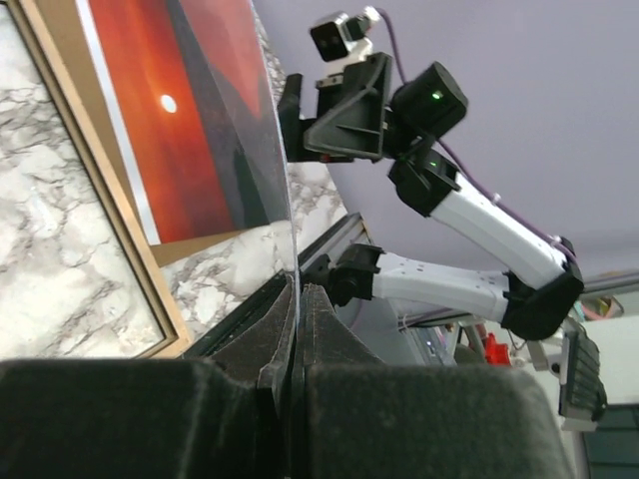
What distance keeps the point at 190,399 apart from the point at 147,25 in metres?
0.663

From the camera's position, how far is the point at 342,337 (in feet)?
0.299

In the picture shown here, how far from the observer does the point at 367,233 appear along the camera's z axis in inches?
37.80

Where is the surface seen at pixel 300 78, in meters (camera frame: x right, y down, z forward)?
(-0.025, -0.189, 0.444)

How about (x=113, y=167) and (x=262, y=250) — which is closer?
(x=113, y=167)

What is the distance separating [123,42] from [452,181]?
46.8 cm

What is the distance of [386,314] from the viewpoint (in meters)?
0.926

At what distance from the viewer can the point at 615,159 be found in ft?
2.269

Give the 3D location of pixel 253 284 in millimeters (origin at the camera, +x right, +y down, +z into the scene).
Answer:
(-106, 62, 600)

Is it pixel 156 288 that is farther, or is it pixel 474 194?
pixel 474 194

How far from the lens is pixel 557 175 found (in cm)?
73.8

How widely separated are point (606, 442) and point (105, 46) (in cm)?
286.3

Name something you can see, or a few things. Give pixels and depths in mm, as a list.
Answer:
- brown board [191, 244]: 520 mm

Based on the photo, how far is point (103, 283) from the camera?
41.7cm

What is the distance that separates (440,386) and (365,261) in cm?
58.5

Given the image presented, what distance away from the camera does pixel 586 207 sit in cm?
73.9

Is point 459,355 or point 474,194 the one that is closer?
point 474,194

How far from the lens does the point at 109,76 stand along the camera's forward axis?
48.3cm
